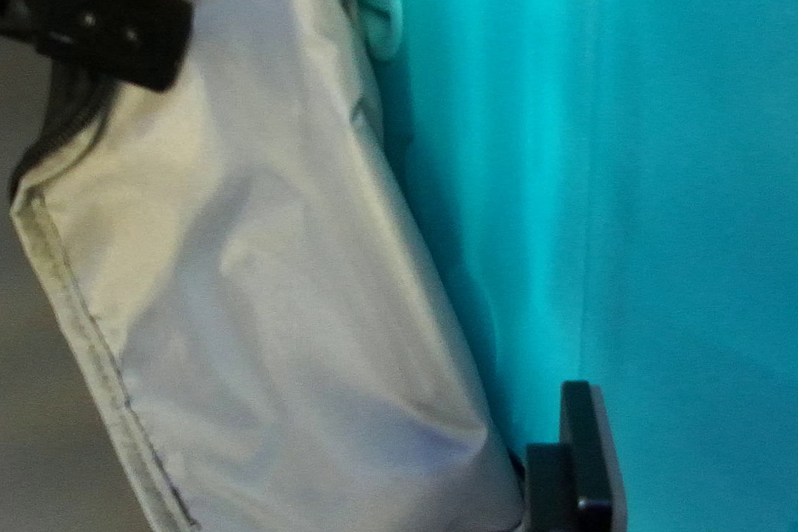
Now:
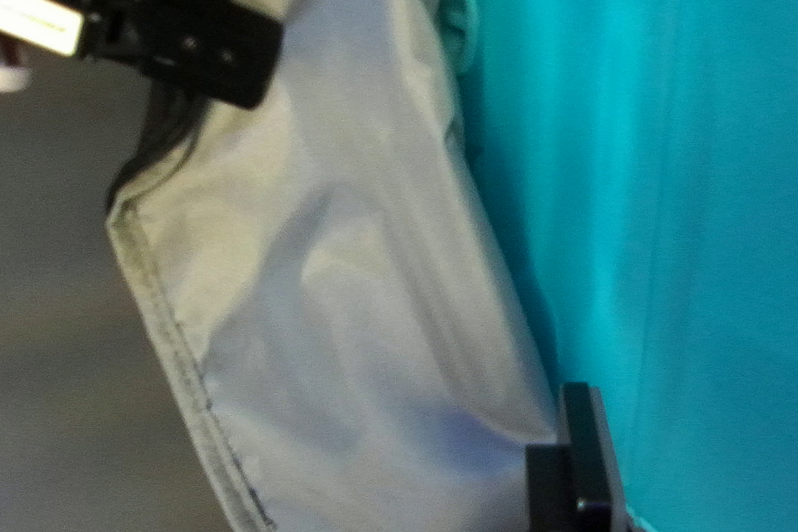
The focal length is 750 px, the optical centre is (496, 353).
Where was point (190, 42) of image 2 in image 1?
[89, 19]
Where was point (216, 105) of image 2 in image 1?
[124, 87]
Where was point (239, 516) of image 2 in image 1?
[161, 517]
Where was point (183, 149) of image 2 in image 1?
[91, 133]
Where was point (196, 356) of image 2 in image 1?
[113, 351]
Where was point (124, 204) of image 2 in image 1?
[29, 191]
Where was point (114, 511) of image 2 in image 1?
[51, 523]
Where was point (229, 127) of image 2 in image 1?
[140, 111]
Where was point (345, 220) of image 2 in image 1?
[264, 206]
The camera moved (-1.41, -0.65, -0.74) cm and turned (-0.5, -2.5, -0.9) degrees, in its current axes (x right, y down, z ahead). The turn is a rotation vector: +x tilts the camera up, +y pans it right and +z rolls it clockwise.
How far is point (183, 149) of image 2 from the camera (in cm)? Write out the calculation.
Match in image 1: (91, 133)
Lens distortion: small
Corrected for the turn = (91, 133) rotated by (0.5, 2.5, 0.9) degrees = (135, 125)
Shift in x = 135 - 183 = -48 px
Pixels from centre = 135 - 496 = -361 px
Depth = (focal length * move right - pixels from centre * move ahead) / shift = (750 * (-1.41) - (-361) * (-0.74)) / (-48) = (-1057.5 - 267.14) / (-48) = -1324.64 / (-48) = 27.6 cm
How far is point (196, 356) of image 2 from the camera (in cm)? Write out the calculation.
Match in image 1: (113, 351)
Lens distortion: small
Corrected for the turn = (113, 351) rotated by (0.5, 2.5, 0.9) degrees = (153, 339)
Shift in x = 153 - 196 = -43 px
Pixels from centre = 153 - 496 = -343 px
Depth = (focal length * move right - pixels from centre * move ahead) / shift = (750 * (-1.41) - (-343) * (-0.74)) / (-43) = (-1057.5 - 253.82) / (-43) = -1311.32 / (-43) = 30.5 cm
